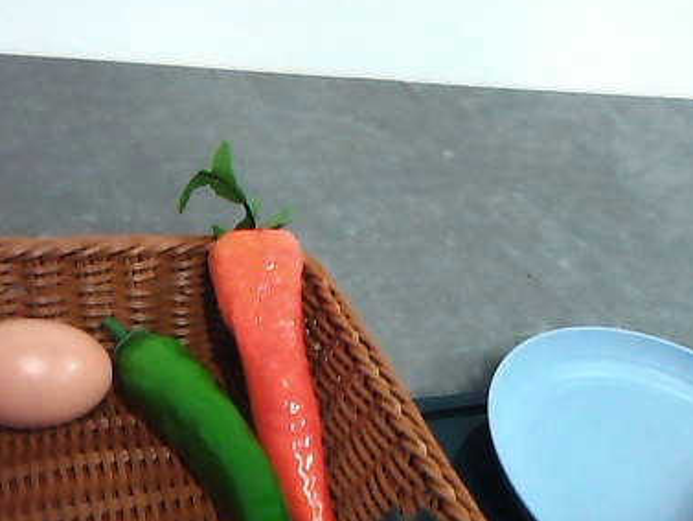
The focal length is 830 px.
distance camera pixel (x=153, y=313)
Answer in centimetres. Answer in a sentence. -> From the lens, pixel (x=153, y=313) is about 39.4cm away.
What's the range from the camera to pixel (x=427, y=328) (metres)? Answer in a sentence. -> Pixel (x=427, y=328) sits 0.490m from the camera.
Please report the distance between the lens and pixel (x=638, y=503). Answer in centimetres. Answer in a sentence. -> Measured from the camera, pixel (x=638, y=503) is 40.6cm away.
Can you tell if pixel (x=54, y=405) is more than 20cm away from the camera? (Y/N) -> Y
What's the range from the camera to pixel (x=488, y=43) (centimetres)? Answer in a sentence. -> The depth of pixel (x=488, y=43) is 81.1cm.
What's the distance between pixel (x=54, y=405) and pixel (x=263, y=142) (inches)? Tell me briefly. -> Straight-line distance, pixel (x=54, y=405) to pixel (x=263, y=142): 13.3in.
